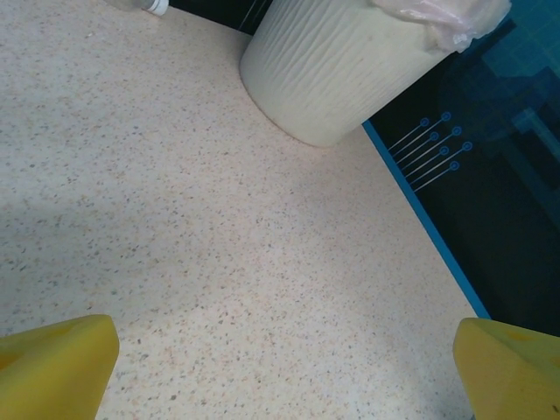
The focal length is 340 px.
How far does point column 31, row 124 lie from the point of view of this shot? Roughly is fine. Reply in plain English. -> Around 29 centimeters.
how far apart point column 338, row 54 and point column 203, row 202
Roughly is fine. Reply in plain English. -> They're about 25 centimeters apart.
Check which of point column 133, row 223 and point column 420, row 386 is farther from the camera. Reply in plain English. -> Point column 420, row 386 is further.
